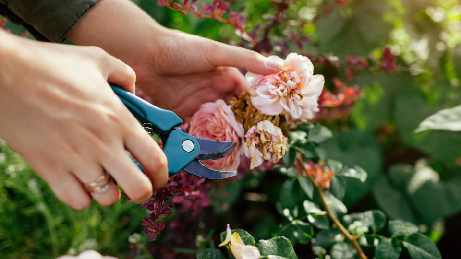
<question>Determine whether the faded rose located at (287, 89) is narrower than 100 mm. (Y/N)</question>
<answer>Y</answer>
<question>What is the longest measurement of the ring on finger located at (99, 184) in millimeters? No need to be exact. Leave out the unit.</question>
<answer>20</answer>
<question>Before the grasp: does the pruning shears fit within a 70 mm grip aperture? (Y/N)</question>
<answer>Y</answer>
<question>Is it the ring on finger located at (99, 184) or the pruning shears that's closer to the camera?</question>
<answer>ring on finger</answer>
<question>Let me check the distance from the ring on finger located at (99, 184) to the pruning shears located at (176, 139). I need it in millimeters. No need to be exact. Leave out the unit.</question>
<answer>83</answer>
